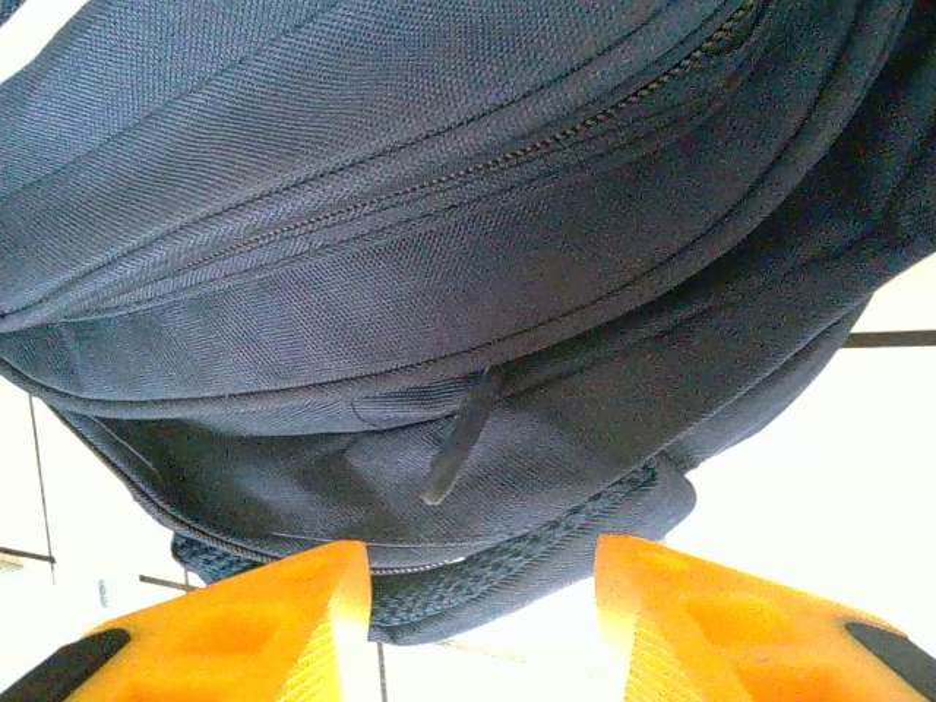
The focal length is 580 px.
> Which way does the zipper track near (723, 37) have to go in the picture to reach the backpack near (424, 278)? Up or down?
down
> Looking at the picture, would you say the zipper track near (723, 37) is left or right of the backpack near (424, 278)?
right
